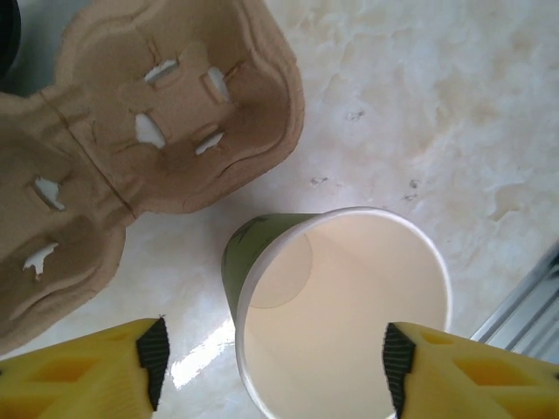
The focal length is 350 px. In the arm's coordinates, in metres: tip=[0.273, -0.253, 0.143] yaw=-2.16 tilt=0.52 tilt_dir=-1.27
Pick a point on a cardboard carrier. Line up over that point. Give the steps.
Cardboard carrier: pixel (157, 131)
Spot straight below the gripper: (205, 255)
Offset right in the image ≈ -0.028 m
Offset up in the image ≈ 0.075 m
Image right, in the arm's axes = (cos(yaw), sin(yaw)) = (cos(-2.16), sin(-2.16)) = (-0.556, -0.831)
Image up, in the arm's axes = (-sin(yaw), cos(yaw)) = (0.831, -0.556)
Move = offset right * image right + offset up * image up = -0.028 * (-0.556, -0.831) + 0.075 * (0.831, -0.556) = (0.078, -0.018) m
Goal = tip + move = (0.273, -0.253) + (0.078, -0.018) = (0.351, -0.271) m
Distance to move = sqrt(0.078^2 + (-0.018)^2) = 0.080 m
Lined up already (within 0.02 m)? 0.080 >= 0.02, so no
